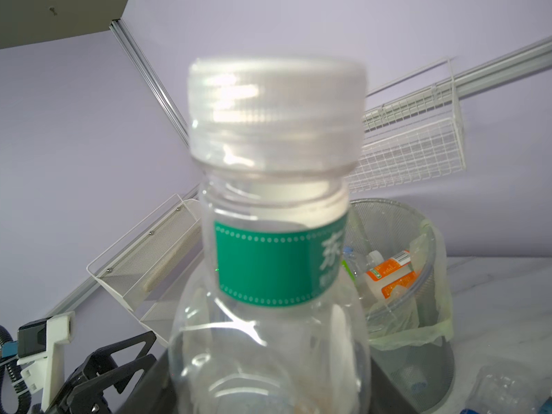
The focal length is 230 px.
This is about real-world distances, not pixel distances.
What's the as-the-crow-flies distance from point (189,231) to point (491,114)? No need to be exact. About 70 cm.
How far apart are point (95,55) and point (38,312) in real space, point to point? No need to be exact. About 66 cm.
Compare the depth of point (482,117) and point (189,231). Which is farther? Point (189,231).
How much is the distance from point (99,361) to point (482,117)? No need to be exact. About 73 cm.
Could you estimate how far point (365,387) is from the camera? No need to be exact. About 7 cm.
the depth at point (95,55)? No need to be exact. About 65 cm.
